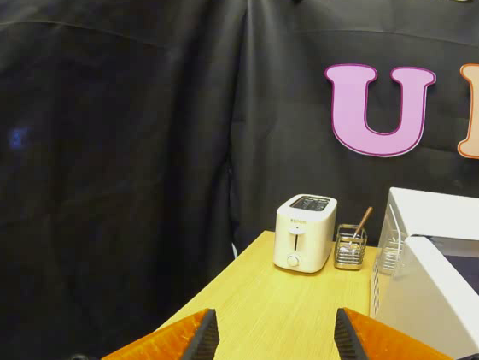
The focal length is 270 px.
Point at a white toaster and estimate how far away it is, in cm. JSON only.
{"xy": [300, 249], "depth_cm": 58.3}
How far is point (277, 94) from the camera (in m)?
0.789
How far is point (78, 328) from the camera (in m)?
0.387
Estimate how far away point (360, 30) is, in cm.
65.0
